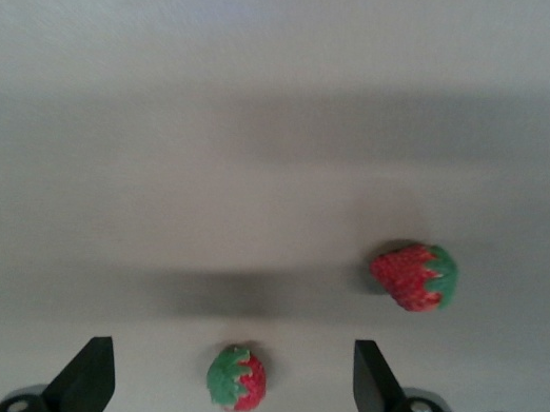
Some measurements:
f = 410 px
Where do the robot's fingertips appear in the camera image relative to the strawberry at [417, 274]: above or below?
below

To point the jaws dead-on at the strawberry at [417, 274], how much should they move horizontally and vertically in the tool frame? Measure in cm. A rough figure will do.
8 cm to the right, 3 cm up

